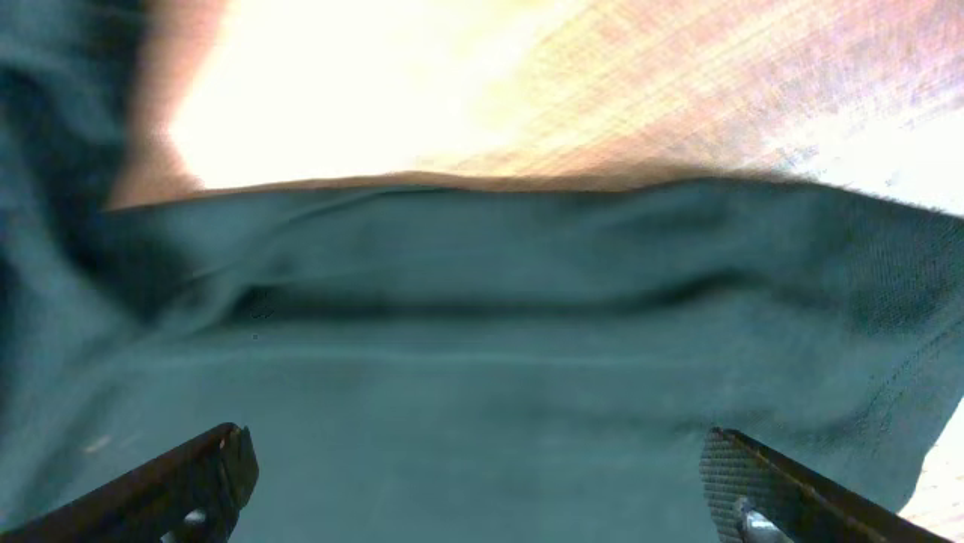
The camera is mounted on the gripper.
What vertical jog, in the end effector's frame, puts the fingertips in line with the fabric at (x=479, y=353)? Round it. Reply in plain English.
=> In the gripper's frame, the vertical correction needed to align with the fabric at (x=479, y=353) is 0.03m down.
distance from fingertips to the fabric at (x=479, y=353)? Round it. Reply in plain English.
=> The fabric at (x=479, y=353) lies roughly 0.08m from the fingertips.
